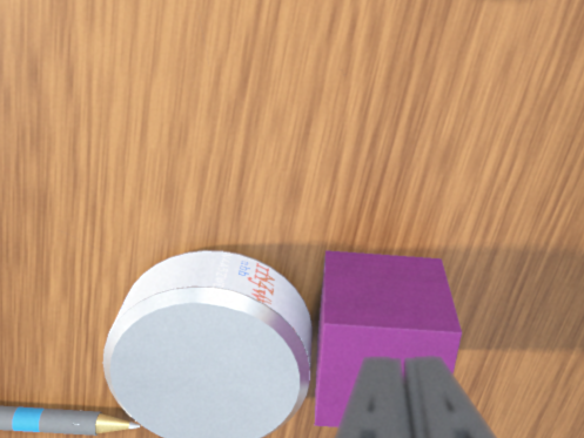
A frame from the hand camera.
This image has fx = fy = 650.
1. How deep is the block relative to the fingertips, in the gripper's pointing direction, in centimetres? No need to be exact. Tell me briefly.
About 11 centimetres along the axis.
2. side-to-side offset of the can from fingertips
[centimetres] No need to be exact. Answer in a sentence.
That's 6 centimetres left.
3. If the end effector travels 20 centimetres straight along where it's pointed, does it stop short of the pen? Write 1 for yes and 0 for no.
0
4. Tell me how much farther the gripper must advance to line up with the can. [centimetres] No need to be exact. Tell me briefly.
Estimated 12 centimetres.
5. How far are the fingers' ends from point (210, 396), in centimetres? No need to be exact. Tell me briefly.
approx 18 centimetres
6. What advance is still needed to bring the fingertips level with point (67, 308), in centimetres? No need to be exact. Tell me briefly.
15 centimetres.
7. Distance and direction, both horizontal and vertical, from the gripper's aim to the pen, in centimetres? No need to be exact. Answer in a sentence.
That's 16 centimetres left and 16 centimetres down.
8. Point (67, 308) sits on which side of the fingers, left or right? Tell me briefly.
Left, as far as I can tell.
